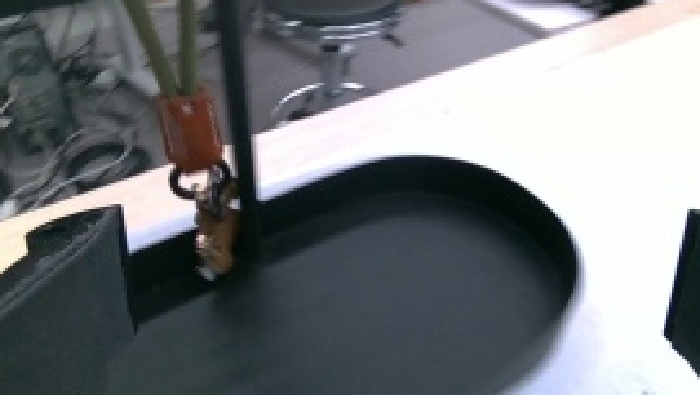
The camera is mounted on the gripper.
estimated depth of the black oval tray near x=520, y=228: 34.2 centimeters
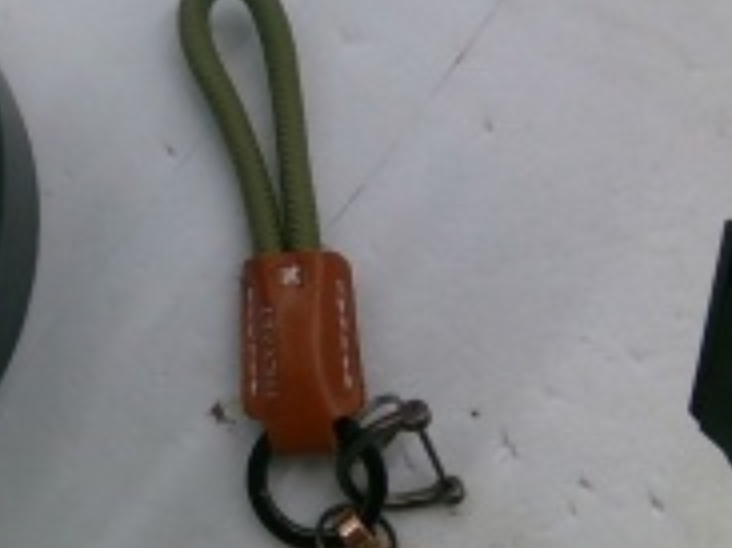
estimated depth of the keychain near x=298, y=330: 17.2 centimeters
